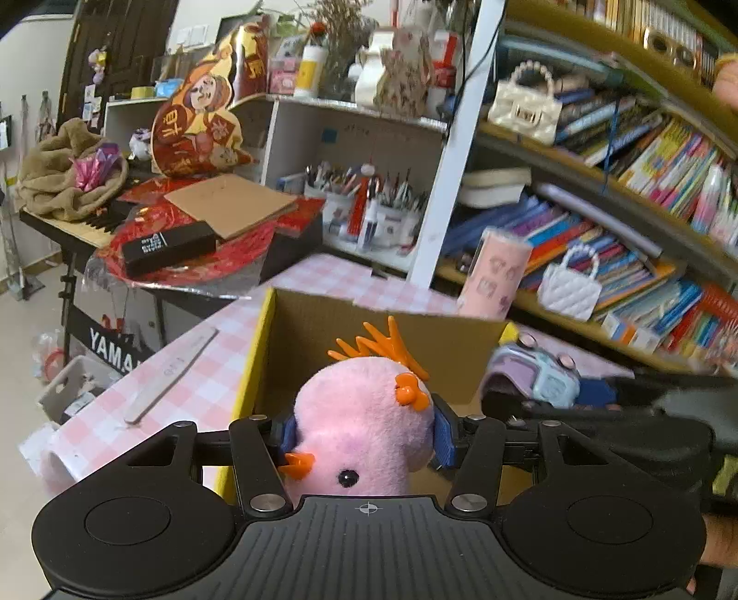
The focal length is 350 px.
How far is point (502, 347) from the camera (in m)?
0.202
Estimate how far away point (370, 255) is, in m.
0.746
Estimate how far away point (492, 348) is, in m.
0.350
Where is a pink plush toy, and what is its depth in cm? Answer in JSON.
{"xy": [365, 411], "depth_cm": 10.7}
